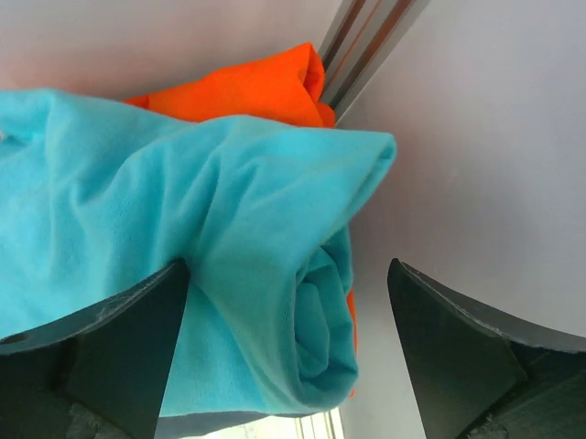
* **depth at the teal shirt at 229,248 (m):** 0.142
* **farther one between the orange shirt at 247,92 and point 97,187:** orange shirt at 247,92
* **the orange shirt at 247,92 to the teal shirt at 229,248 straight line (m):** 0.091
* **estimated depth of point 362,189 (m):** 0.140
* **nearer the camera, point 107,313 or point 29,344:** point 29,344
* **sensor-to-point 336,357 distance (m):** 0.162
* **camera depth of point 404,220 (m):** 0.213
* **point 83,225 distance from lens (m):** 0.147
